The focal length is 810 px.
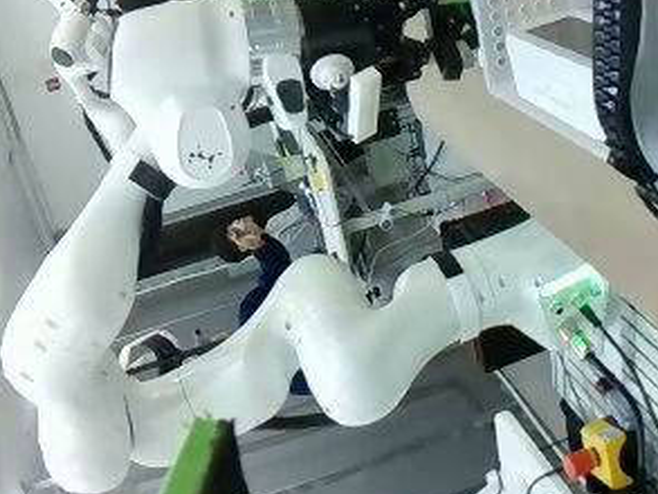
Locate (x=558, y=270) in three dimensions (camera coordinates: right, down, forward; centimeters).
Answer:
(28.1, 3.1, 97.1)

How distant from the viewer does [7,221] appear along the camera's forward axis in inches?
201.19

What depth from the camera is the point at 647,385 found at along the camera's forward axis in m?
0.940

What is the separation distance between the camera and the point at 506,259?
984 mm

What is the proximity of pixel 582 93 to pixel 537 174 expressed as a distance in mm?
298

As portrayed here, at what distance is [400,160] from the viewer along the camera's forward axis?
102.17 inches

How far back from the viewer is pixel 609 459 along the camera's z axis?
3.387 feet

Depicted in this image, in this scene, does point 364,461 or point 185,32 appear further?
point 364,461

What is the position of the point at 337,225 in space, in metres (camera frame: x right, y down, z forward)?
(0.028, -0.067, 2.586)

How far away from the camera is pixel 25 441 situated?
166.10 inches

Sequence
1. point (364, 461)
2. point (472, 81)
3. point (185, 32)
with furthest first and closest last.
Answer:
point (364, 461), point (472, 81), point (185, 32)

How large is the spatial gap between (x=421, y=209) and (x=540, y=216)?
186.5cm

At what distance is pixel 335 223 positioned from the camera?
2585mm

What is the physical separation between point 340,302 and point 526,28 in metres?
0.447

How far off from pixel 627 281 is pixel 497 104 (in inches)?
9.78

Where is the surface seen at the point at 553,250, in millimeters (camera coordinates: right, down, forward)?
(278, 6, 982)

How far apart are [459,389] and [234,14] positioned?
141.30 inches

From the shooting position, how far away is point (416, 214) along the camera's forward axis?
106.77 inches

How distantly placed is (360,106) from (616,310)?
1.538ft

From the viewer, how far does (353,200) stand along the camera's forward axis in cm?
267.0

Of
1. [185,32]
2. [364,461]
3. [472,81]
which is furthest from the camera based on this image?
[364,461]
